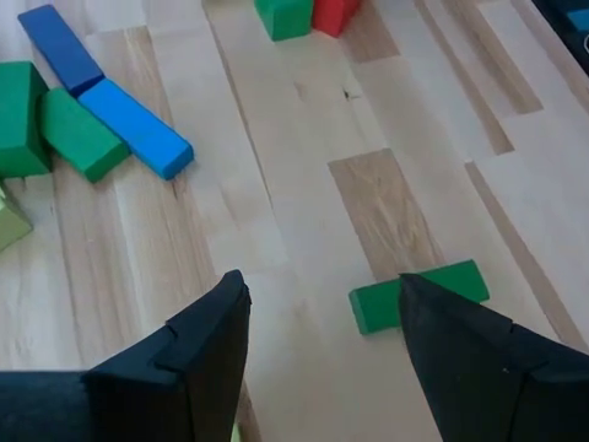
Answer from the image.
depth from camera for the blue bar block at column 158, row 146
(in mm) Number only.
236

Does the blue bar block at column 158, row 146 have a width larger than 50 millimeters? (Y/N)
N

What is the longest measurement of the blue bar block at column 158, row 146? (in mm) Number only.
78

